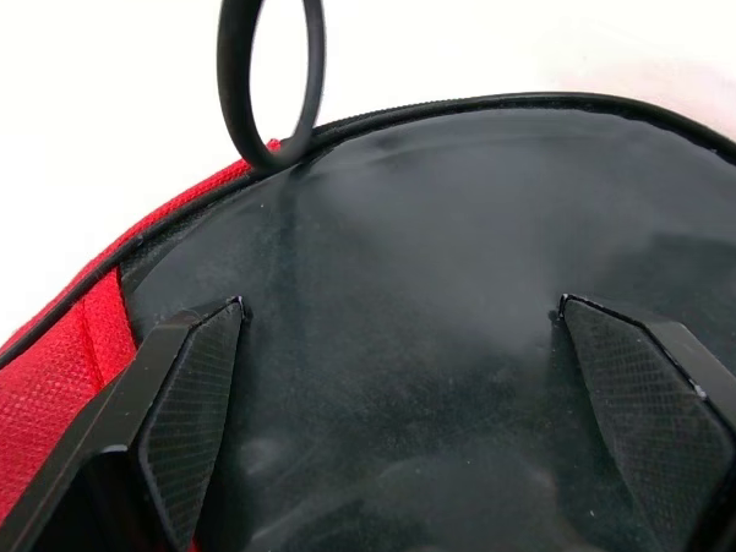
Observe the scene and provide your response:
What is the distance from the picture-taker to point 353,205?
11.7 cm

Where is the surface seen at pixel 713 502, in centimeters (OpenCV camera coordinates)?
(4.4, 2.9, 6.2)

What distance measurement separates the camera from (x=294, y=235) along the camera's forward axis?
11.3cm

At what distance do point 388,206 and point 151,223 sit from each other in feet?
0.185

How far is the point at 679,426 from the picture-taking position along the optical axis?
0.067 meters

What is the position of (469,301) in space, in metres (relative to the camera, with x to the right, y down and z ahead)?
(0.022, 0.006, 0.105)

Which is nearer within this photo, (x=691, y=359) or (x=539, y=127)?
(x=691, y=359)

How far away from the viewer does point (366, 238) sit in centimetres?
11.3

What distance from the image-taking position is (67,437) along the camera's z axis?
59 millimetres

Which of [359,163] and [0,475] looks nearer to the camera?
[0,475]

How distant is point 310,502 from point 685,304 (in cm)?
9.0

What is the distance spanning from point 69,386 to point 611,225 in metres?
0.122

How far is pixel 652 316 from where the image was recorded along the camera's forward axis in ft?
0.263

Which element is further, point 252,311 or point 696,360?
point 252,311

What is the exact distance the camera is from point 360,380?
96mm

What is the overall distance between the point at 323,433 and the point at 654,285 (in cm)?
8.1

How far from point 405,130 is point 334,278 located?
1.97 inches

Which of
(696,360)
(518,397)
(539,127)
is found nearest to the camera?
(696,360)

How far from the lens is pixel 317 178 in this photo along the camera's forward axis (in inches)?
4.77

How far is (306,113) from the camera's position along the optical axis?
150mm

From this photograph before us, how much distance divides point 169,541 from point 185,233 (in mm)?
68

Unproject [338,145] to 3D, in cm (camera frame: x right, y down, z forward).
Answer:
(-0.8, -3.5, 12.7)

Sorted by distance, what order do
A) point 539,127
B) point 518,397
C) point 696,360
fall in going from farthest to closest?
point 539,127 > point 518,397 > point 696,360
